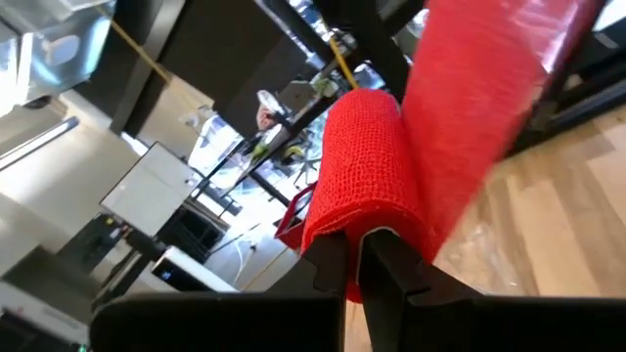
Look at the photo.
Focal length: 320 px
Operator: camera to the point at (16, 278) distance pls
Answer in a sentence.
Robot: In this image, the depth of the point at (16, 278) is roughly 9.3 feet.
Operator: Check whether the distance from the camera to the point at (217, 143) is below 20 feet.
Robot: Yes
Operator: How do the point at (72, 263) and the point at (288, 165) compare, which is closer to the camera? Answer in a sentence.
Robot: Comparing how far the point at (72, 263) and the point at (288, 165) are from the camera, the nearer is the point at (72, 263).
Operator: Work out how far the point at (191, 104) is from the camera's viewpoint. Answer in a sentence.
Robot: The camera is separated from the point at (191, 104) by 12.5 feet.
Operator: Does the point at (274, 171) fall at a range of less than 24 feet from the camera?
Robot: Yes
